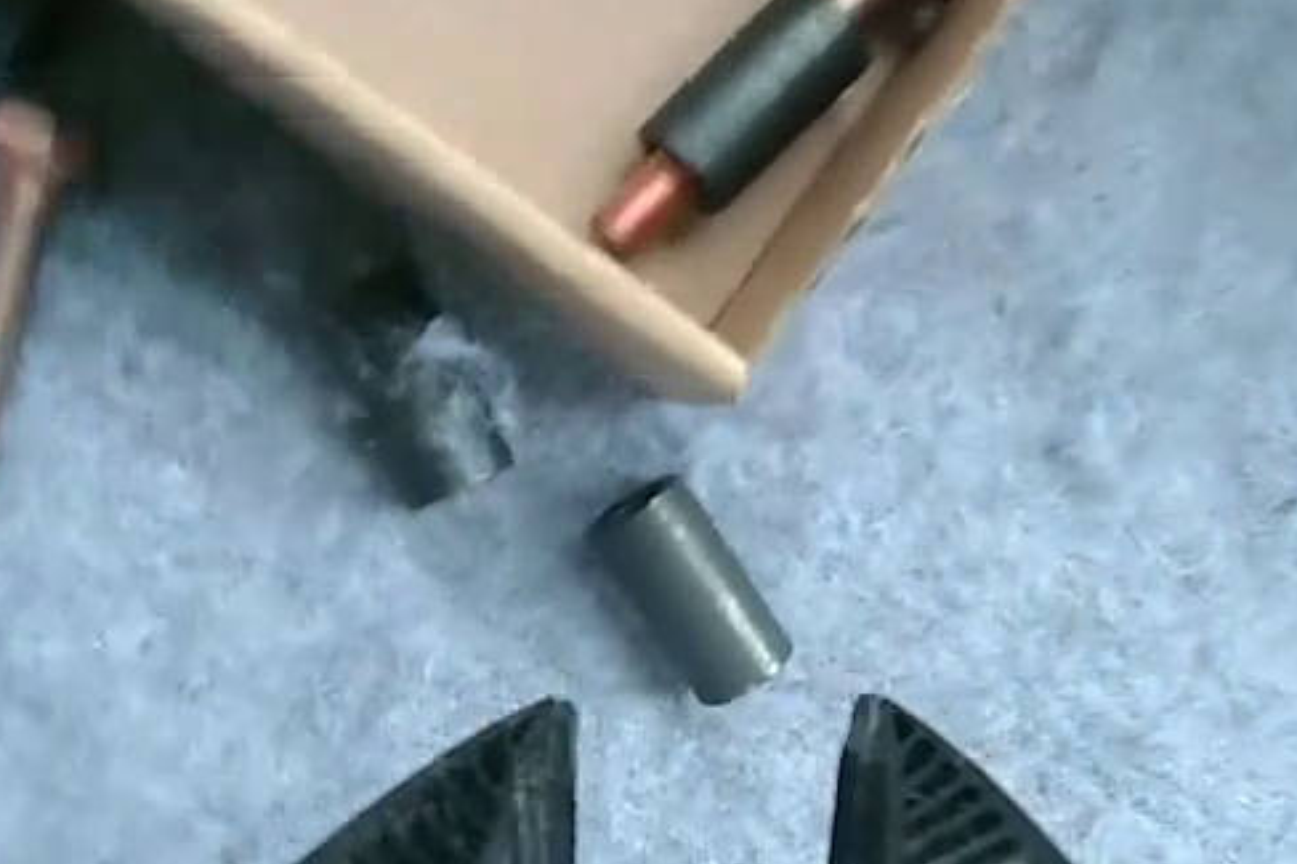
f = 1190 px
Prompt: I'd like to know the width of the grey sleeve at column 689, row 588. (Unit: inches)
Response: It measures about 0.7 inches.

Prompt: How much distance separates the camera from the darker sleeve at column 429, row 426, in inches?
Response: Estimated at 6.9 inches.

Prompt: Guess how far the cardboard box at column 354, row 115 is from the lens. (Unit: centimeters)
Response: Somewhere near 13.6 centimeters.

